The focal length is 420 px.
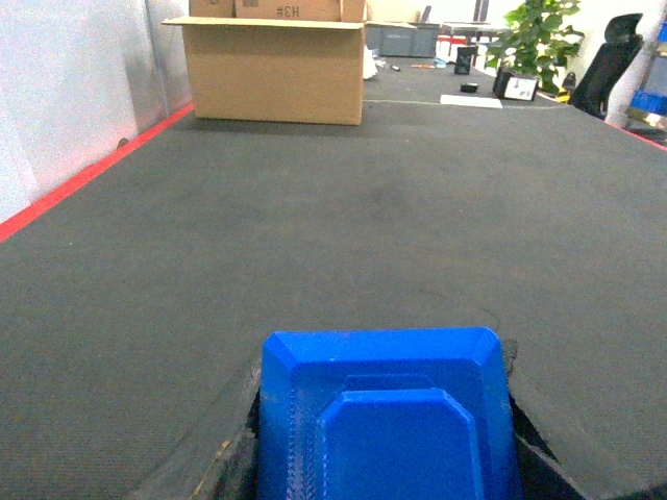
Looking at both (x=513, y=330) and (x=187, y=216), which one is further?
(x=187, y=216)

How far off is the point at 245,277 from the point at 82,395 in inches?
8.19

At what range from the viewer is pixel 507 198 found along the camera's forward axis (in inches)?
29.66

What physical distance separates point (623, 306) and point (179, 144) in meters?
0.908

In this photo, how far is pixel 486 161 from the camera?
928mm

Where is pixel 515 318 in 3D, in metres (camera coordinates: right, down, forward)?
(0.188, 0.063, 0.457)

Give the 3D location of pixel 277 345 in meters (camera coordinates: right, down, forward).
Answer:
(-0.012, 0.016, 0.077)

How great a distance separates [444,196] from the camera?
0.751m

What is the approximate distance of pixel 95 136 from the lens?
862 mm

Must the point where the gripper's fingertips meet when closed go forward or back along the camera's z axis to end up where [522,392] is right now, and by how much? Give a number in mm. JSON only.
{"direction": "back", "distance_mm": 23}

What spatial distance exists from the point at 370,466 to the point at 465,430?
1.6 cm

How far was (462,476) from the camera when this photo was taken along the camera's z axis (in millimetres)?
64

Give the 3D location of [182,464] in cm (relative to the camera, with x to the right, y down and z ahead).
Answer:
(-2.4, 3.1, 6.4)

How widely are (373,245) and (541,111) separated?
44.52 inches

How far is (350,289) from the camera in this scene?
495 millimetres

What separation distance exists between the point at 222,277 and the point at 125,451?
23.1cm

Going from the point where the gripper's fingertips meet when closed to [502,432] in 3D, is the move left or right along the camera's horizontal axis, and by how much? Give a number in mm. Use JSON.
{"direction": "right", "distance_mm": 19}

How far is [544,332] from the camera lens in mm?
438

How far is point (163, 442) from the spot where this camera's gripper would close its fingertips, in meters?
0.287

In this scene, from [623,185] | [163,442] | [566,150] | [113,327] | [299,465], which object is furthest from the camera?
[566,150]

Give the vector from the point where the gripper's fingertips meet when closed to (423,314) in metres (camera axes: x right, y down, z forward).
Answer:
(0.079, 0.035, 0.358)

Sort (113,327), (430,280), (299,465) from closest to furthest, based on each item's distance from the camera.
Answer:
(299,465), (113,327), (430,280)

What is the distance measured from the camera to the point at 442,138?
1085 millimetres

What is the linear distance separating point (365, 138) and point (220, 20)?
1.475 ft

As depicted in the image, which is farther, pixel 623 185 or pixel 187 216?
pixel 623 185

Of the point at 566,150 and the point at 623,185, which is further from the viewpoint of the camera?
the point at 566,150

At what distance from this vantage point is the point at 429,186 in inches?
31.08
